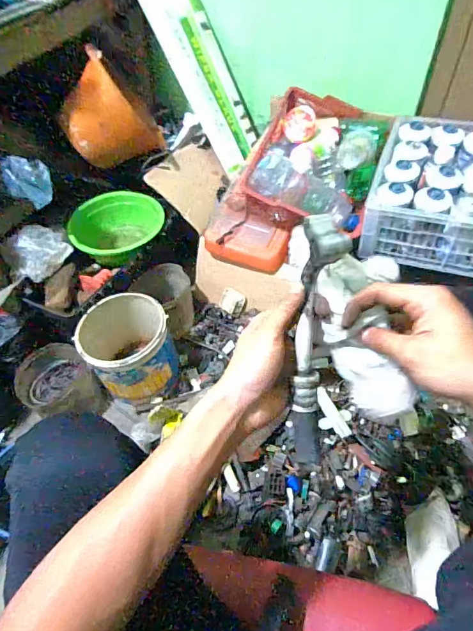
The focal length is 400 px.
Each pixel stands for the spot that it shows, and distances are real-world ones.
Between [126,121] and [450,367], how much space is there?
97.8 centimetres

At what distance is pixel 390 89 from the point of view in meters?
0.944

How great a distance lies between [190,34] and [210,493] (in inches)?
39.16

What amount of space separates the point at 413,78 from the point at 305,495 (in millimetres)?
903

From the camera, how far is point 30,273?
84.6cm

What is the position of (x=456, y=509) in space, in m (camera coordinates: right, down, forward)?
(0.389, 0.345, 0.697)

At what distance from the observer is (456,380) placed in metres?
0.295

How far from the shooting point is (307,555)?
0.677 meters

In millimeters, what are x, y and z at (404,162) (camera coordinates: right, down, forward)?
(328, -297, 799)

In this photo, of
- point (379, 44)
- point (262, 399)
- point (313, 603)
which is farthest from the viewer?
point (379, 44)

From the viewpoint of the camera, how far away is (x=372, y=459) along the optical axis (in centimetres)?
72.9

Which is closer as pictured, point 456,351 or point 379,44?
point 456,351

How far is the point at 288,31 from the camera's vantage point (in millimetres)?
960

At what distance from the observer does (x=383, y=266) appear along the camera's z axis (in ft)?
1.458

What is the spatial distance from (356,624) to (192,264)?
2.563ft

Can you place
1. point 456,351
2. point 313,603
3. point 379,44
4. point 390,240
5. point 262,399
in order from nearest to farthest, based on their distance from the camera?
point 456,351 → point 262,399 → point 313,603 → point 390,240 → point 379,44

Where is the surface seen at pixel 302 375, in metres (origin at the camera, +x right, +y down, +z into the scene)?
(0.057, 0.053, 0.348)

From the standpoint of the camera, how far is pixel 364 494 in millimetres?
692

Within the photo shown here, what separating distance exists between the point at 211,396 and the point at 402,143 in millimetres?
773

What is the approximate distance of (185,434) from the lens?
0.316 meters

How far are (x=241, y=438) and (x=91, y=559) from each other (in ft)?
0.454

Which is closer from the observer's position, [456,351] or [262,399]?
[456,351]

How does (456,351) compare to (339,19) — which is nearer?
(456,351)
